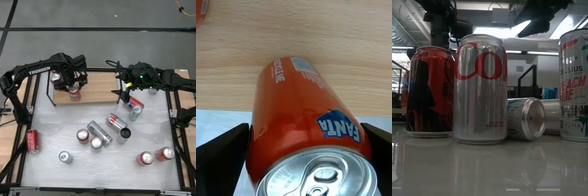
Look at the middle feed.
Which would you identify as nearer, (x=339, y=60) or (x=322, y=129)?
(x=322, y=129)

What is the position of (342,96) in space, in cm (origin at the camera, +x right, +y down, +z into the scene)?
(5.4, -0.2, 20.2)

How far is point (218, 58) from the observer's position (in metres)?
0.16

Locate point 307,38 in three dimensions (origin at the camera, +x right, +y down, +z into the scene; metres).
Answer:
(0.012, -0.056, 0.167)

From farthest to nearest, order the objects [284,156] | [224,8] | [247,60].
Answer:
[247,60] → [224,8] → [284,156]

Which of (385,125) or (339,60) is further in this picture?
(385,125)

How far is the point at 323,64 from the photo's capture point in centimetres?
18.1

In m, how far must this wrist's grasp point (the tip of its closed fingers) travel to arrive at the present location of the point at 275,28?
0.10

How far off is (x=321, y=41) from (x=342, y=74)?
4.2 cm

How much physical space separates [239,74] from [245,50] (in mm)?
24

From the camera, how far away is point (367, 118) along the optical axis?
0.28 metres

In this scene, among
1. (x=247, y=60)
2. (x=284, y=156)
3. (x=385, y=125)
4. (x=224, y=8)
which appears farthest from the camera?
(x=385, y=125)

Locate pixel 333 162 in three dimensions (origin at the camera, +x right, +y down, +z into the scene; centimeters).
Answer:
(1.7, 2.8, 7.6)

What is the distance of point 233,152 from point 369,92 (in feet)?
0.56

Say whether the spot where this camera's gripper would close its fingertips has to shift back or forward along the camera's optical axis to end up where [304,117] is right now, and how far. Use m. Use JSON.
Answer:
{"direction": "back", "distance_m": 0.034}

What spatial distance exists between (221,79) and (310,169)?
0.13 m

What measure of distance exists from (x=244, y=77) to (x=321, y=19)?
0.09 m

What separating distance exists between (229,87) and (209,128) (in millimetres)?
102

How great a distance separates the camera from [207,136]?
0.25 meters

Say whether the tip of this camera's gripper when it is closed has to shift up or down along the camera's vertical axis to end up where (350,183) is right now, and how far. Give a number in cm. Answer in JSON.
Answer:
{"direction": "down", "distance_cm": 2.0}

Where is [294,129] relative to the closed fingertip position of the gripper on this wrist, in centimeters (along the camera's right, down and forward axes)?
(-0.5, -0.7, -3.7)

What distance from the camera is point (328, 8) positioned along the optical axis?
15.7 centimetres

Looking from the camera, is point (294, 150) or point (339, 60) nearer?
point (294, 150)

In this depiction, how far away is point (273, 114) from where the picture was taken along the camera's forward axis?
86 millimetres

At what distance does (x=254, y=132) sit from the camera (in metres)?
0.09

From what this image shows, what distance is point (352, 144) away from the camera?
0.242ft

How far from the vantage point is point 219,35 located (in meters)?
0.15
